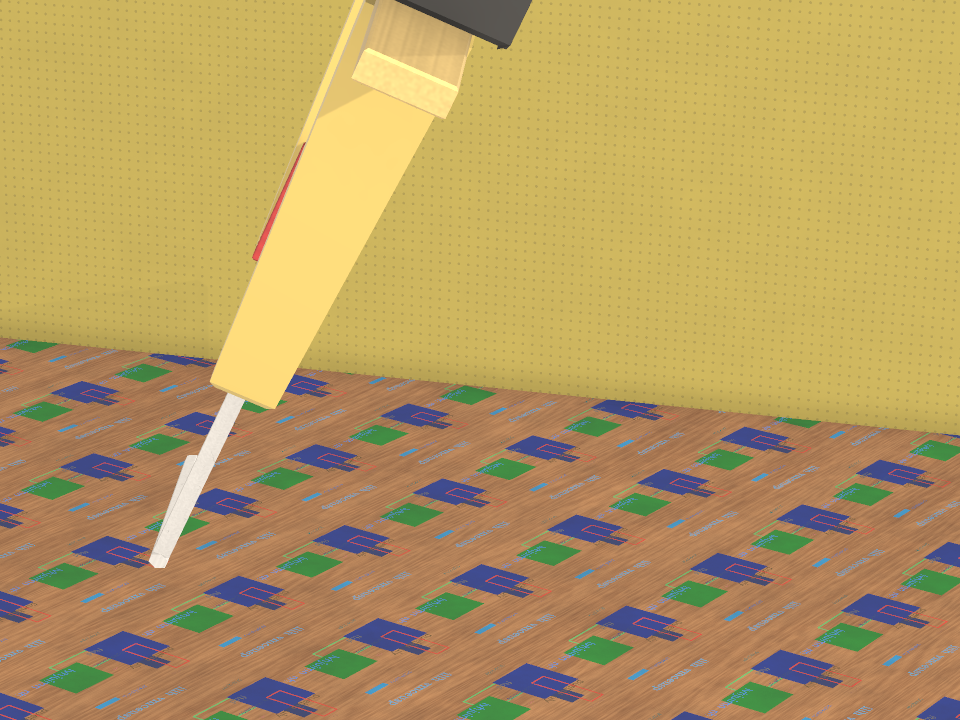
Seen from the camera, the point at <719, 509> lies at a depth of 3.63 meters.
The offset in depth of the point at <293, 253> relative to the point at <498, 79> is -3.37 meters.
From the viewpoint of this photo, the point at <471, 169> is 3.94 meters away.
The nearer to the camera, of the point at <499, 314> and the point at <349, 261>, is the point at <349, 261>.
